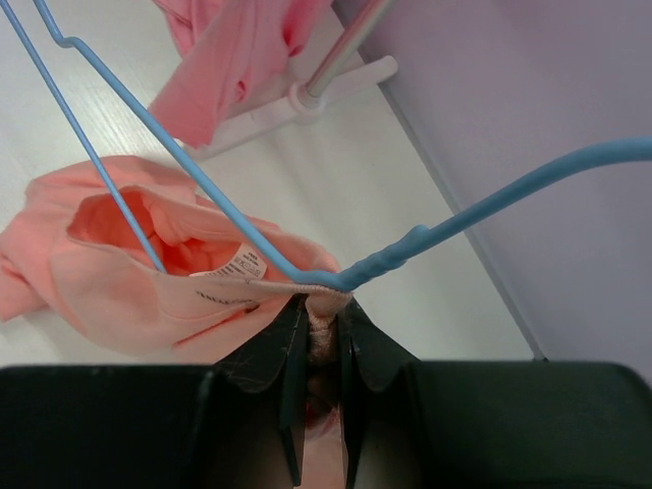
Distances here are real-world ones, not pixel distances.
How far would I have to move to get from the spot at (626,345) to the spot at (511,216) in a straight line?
About 26.3 centimeters

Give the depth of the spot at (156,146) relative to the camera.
About 47.8 centimeters

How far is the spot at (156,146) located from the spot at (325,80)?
About 22.4 centimeters

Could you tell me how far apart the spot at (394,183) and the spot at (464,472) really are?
About 62.5 centimeters

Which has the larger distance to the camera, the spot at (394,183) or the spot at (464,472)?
The spot at (394,183)

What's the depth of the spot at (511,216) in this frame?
About 64.2 centimeters

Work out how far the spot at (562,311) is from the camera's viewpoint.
About 66.6 centimeters

